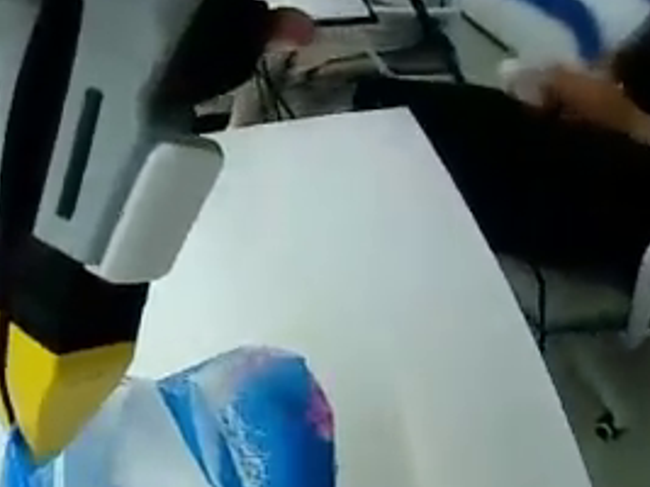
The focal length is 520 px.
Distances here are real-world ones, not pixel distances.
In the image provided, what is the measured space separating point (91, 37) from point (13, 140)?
0.038m

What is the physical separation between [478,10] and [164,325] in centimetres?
283.5

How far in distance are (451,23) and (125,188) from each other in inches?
60.68

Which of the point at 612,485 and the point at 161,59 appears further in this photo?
the point at 612,485

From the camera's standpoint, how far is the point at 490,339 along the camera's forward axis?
1.074 ft

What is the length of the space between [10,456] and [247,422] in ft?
0.220

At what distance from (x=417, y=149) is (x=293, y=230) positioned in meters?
0.165

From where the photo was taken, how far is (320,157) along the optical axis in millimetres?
501

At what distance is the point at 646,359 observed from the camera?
3.787 feet

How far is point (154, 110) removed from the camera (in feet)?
0.282

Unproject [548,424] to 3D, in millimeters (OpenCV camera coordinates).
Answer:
(139, 105, 277)

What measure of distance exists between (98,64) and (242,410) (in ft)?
0.297

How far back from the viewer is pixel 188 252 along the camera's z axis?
41.2cm

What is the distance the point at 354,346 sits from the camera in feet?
1.085

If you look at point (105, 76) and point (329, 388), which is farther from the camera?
point (329, 388)

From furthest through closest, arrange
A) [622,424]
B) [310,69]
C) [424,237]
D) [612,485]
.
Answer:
[310,69] → [622,424] → [612,485] → [424,237]

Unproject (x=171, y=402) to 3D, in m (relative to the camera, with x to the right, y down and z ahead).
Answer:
(-0.042, 0.044, 0.133)

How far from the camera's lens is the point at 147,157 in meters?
0.086

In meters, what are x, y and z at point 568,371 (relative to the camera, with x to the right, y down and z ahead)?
(0.620, 0.301, 1.160)

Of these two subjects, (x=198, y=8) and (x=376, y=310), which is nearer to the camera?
(x=198, y=8)

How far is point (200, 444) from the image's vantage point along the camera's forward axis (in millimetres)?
123

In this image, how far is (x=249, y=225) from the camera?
430 millimetres

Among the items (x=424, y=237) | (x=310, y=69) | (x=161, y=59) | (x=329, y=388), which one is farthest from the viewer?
(x=310, y=69)
